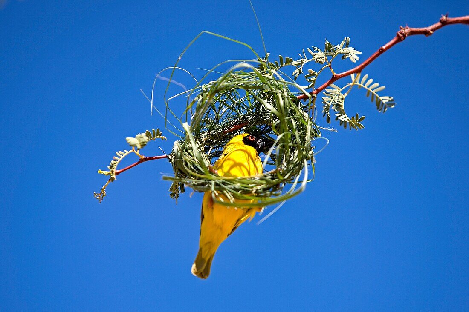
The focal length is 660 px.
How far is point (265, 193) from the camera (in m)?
0.548
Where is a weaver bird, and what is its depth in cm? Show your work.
Location: (221, 213)
Opposite edges: (198, 277), (251, 135)
Size in pixels = √((251 − 198)² + (277 − 135)²) = 152 px
Actual size ≈ 13.5 cm
Depth = focal length × actual size / size in pixels = 660 × 13.5 / 152 = 58.6 cm
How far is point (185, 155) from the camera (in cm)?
57.5
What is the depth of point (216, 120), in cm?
63.8
